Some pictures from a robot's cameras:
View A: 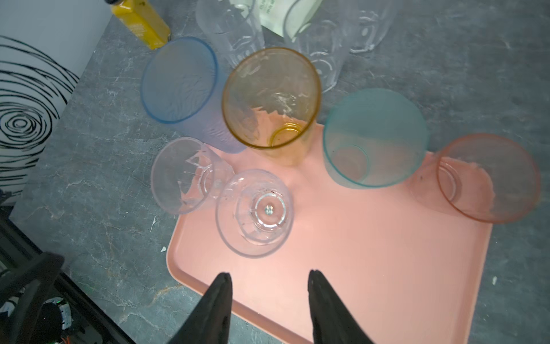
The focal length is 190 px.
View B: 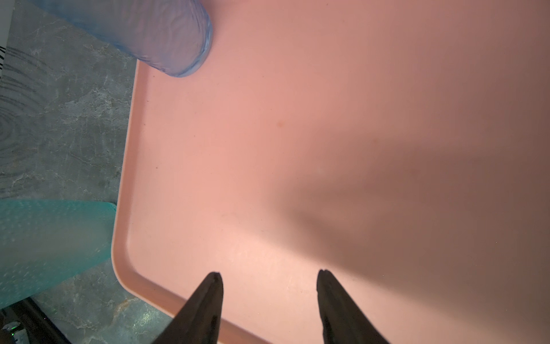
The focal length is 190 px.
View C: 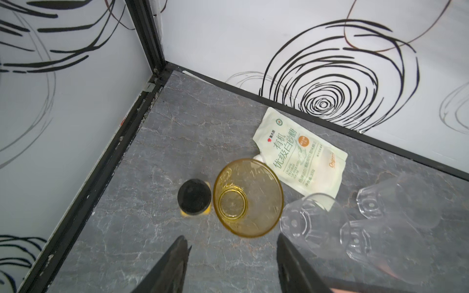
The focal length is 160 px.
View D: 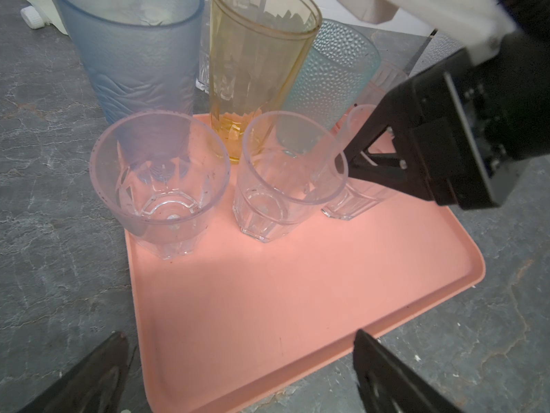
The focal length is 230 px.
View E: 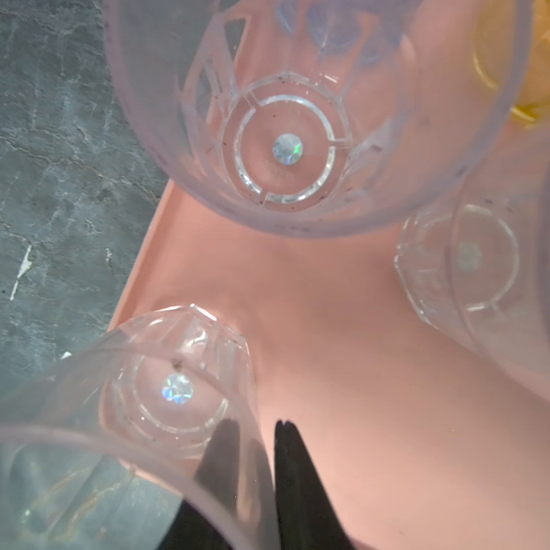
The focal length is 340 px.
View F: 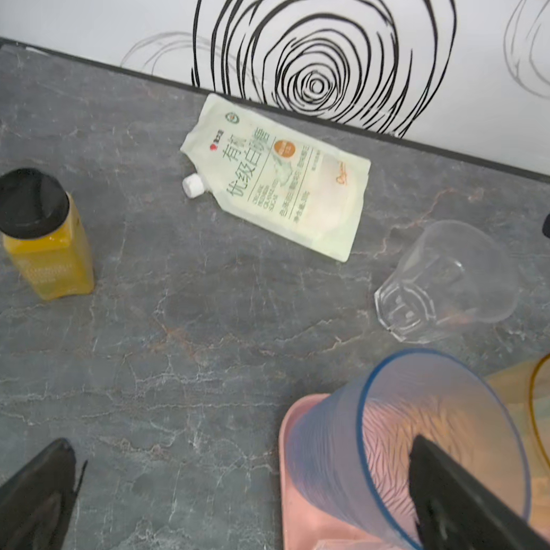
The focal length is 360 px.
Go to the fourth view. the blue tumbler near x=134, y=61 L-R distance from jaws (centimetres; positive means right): -6
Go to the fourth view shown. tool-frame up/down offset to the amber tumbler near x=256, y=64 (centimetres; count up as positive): 10
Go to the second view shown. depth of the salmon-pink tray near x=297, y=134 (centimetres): 14
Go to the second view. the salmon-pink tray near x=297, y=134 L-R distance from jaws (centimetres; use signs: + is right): 2
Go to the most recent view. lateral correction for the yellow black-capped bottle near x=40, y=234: left
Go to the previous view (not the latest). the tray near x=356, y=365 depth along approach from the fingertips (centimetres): 5
